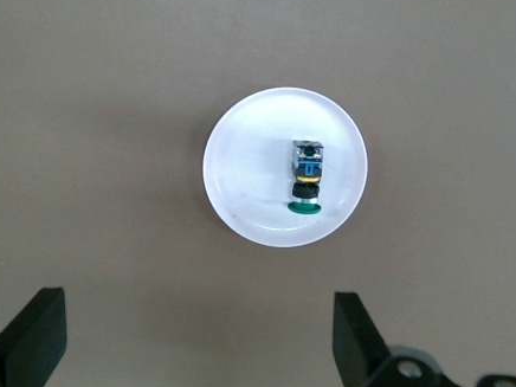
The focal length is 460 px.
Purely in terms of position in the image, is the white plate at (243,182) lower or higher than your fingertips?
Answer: higher
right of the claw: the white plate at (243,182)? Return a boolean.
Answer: true
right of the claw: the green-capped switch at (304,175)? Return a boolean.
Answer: true
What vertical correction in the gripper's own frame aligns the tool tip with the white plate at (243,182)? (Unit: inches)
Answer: 1.5 down
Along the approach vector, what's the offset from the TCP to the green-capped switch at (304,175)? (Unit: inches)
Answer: 13.2
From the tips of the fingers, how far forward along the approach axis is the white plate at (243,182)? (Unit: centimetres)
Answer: 37.0
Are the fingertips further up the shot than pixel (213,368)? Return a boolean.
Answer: true
